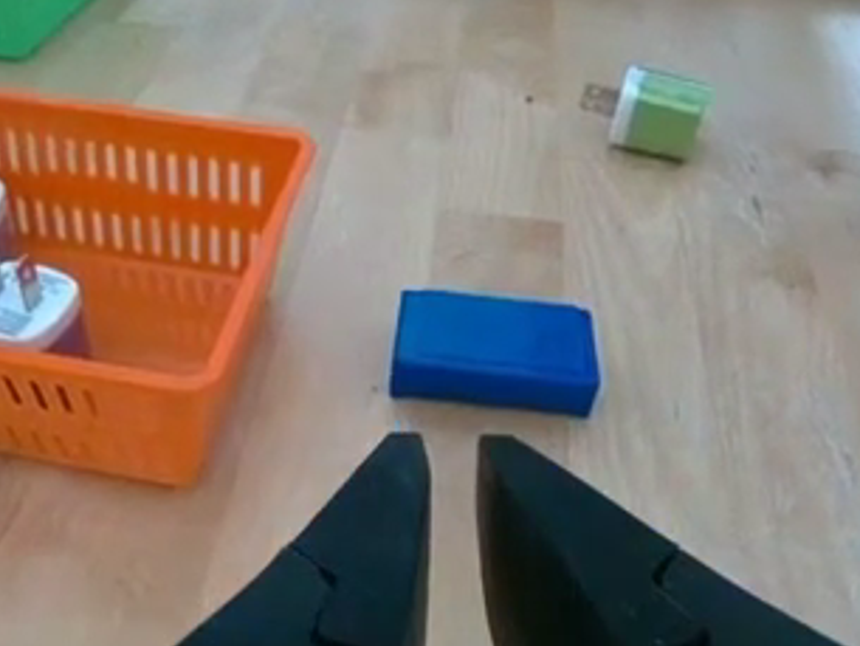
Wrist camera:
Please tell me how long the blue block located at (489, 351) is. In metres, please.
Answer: 0.060 metres
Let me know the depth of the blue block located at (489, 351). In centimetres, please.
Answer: 27.5 centimetres
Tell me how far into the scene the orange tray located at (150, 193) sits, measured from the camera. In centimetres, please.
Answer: 30.2 centimetres
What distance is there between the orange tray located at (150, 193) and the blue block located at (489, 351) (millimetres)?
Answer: 122 millimetres
